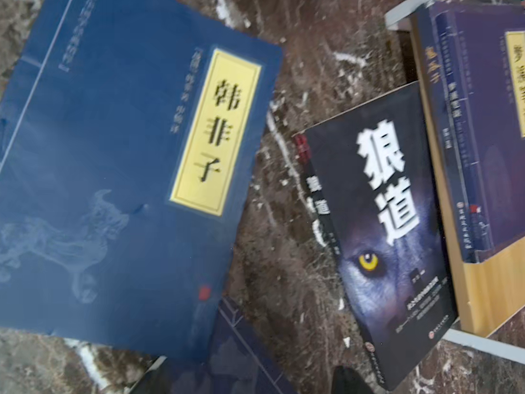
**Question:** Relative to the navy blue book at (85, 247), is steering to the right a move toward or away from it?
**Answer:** away from

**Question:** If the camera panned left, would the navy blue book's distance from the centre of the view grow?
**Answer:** no

